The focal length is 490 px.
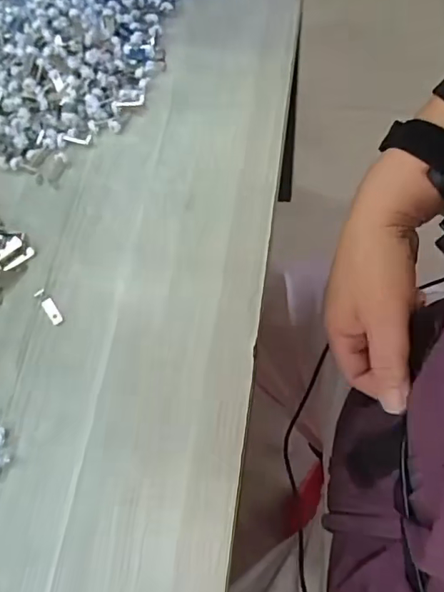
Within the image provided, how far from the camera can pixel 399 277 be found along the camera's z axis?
29.8 cm

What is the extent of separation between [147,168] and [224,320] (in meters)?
0.13

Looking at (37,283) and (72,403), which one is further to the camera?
(37,283)

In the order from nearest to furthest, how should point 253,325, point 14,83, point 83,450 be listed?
point 83,450, point 253,325, point 14,83

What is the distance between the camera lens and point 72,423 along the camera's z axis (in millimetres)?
266

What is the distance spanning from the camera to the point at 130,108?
35.8 cm

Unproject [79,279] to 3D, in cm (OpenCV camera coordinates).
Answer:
(-8.9, -1.0, 30.8)

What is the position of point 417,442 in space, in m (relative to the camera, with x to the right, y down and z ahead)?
(0.101, 0.076, 0.255)

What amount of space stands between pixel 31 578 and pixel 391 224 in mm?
272

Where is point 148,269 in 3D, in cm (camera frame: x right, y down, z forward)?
(-4.5, -1.6, 30.4)

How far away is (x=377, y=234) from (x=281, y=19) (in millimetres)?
205

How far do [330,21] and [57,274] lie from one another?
166.9cm

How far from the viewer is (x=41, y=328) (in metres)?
0.30

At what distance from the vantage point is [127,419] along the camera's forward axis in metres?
0.26

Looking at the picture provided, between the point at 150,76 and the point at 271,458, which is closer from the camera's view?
the point at 150,76

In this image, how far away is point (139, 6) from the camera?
39.4 centimetres

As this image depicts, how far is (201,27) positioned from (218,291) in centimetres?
23.0

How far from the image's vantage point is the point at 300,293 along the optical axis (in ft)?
1.69

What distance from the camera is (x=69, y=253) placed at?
31.8 centimetres

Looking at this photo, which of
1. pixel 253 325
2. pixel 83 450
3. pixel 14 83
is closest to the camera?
pixel 83 450

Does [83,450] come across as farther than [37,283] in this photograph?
No

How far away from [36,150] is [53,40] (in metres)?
0.08

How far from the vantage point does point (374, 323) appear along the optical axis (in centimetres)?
30.6
